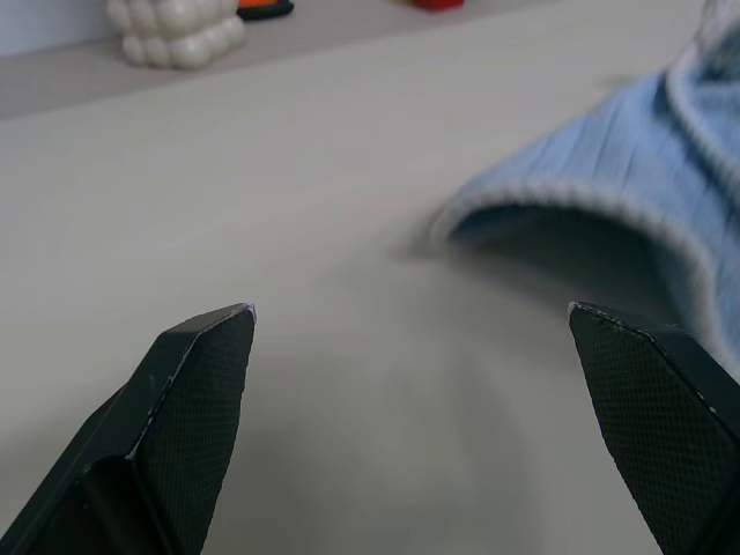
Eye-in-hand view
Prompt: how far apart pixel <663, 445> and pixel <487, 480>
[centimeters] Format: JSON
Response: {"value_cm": 5.0}

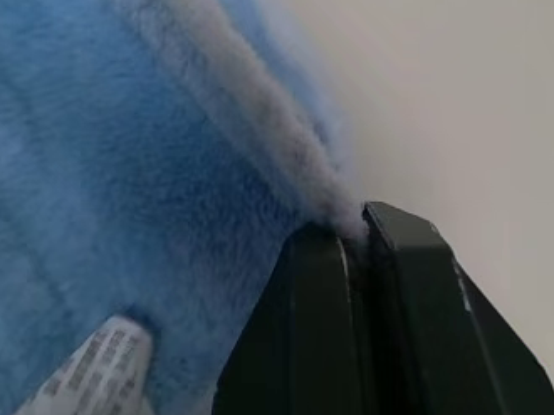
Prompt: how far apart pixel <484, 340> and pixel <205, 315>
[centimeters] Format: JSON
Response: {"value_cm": 5.4}

